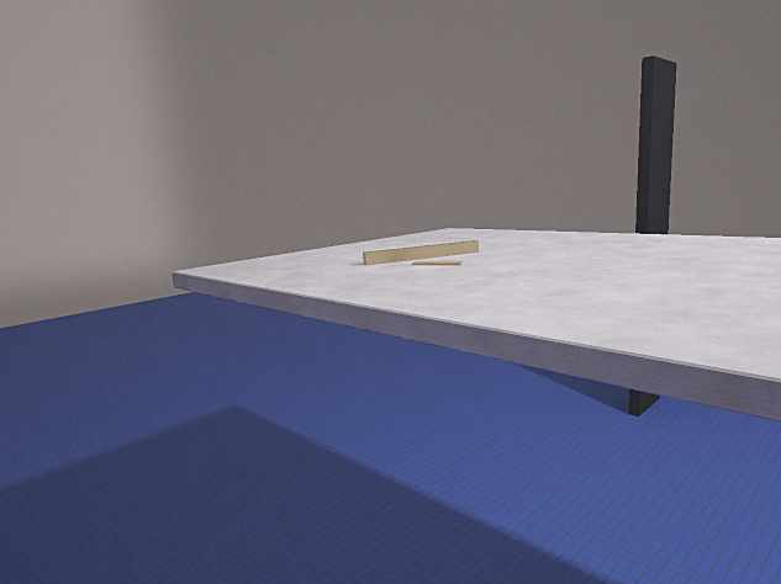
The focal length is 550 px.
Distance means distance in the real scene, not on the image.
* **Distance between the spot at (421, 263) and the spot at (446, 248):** 10.5 centimetres
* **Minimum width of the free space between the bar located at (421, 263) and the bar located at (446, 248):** 3.7 centimetres
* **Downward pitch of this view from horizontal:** 12 degrees
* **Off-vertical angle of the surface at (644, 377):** 0 degrees
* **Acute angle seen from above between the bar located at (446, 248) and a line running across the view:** 24 degrees
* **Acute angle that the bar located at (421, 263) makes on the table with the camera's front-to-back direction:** 70 degrees
